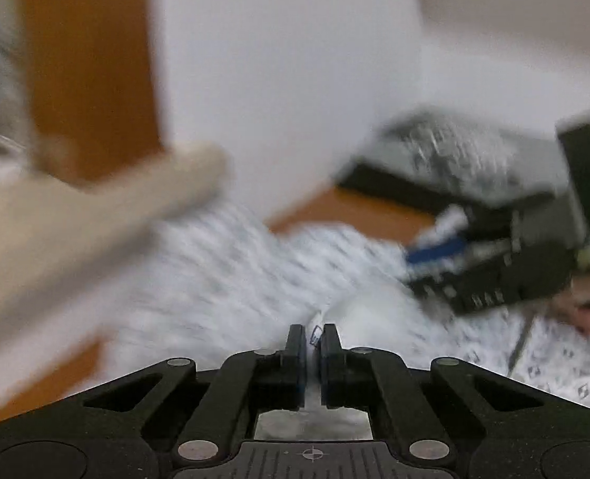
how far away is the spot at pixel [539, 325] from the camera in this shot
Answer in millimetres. around 258 millimetres
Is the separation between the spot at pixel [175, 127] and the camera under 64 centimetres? yep
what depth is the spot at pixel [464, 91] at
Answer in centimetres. around 68.1 centimetres
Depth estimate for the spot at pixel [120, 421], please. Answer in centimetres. around 6.6 centimetres
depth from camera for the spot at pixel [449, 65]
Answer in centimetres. around 67.2 centimetres
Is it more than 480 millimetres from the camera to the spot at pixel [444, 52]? yep
